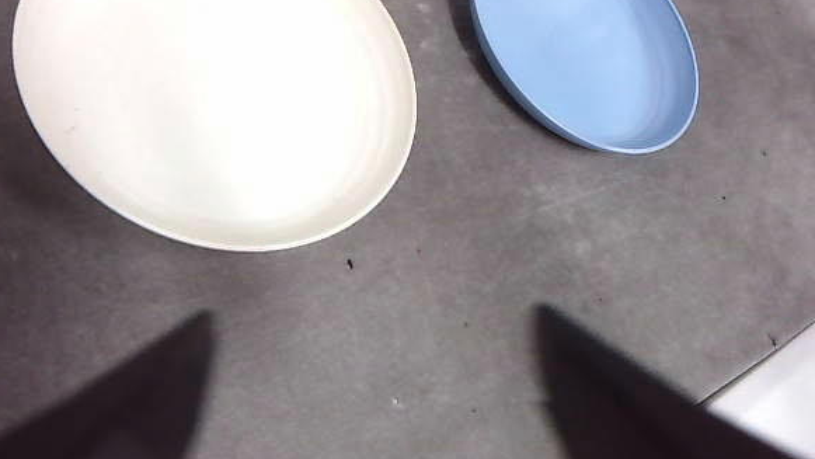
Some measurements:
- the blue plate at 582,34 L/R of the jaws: Right
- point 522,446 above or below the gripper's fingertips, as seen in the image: Below
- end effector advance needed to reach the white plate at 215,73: 23.5 centimetres
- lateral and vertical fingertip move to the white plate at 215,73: 8.8 centimetres to the left / 0.0 centimetres up
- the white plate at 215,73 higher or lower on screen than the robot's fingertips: Higher
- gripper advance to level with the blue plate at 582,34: 38.5 centimetres
